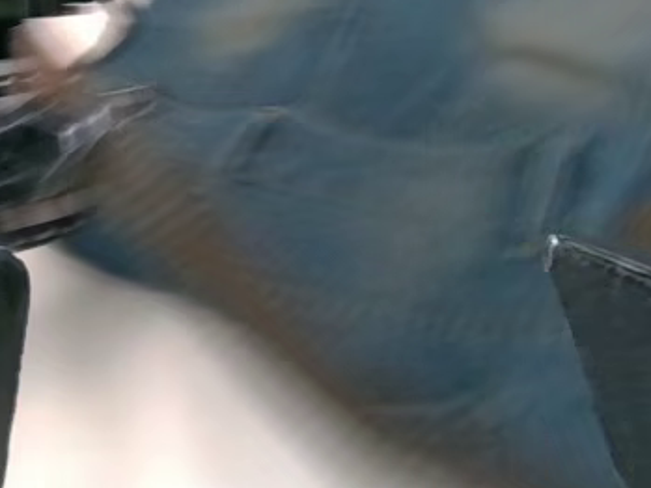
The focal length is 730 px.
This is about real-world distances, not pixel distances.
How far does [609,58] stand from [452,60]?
0.235 ft

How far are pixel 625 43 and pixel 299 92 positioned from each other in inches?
6.16

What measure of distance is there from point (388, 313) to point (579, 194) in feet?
0.262

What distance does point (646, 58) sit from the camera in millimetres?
293

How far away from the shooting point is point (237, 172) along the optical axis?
354mm

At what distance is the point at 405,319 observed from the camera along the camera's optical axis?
267 mm

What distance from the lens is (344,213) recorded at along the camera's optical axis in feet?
1.027

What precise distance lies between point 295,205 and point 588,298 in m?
0.236

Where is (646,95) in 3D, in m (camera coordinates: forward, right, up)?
(0.282, 0.119, 0.056)

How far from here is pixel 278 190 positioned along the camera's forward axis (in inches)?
13.29

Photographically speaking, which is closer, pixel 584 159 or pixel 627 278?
pixel 627 278

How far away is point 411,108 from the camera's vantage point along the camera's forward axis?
13.33 inches

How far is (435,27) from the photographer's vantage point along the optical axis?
36.7cm

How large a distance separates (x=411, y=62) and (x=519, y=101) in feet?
0.220

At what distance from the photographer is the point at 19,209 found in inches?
10.85

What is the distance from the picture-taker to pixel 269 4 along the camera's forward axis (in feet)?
1.499

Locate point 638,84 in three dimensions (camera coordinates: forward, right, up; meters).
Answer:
(0.287, 0.119, 0.061)

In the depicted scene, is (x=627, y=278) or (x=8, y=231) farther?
(x=8, y=231)

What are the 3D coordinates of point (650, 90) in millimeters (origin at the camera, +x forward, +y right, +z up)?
(282, 121, 58)

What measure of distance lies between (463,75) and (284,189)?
0.097m
